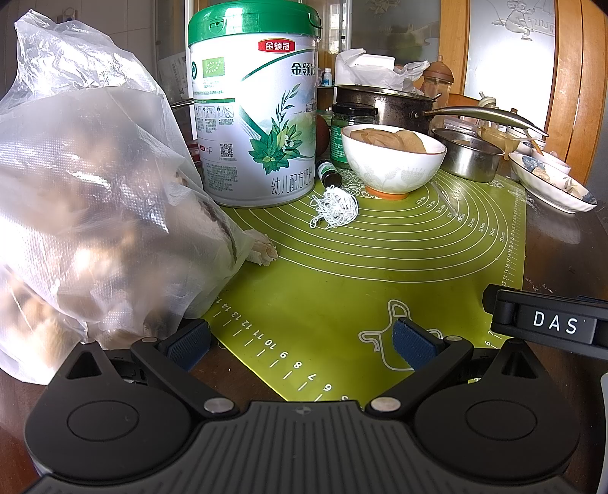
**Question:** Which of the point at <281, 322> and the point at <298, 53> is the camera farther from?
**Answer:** the point at <298, 53>

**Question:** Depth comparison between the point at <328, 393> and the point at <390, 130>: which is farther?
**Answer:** the point at <390, 130>

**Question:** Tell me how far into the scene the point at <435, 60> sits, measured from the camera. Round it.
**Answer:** 105 cm

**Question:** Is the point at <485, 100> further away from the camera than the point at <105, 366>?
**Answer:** yes

